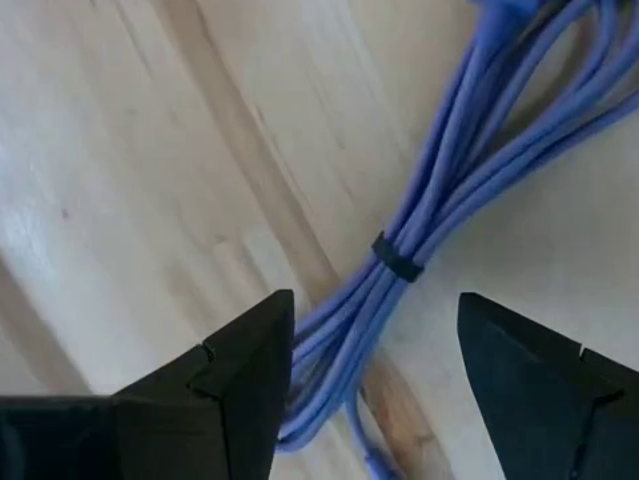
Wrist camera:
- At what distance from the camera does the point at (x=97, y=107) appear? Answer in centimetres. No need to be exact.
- 13 cm
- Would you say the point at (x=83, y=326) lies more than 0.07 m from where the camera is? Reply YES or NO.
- YES
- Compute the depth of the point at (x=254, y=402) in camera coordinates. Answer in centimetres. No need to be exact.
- 7 cm
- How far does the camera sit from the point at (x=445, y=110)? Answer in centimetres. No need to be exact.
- 10 cm
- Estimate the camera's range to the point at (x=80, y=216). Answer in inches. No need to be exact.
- 5 in
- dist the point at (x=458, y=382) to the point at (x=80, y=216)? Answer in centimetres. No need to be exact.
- 13 cm
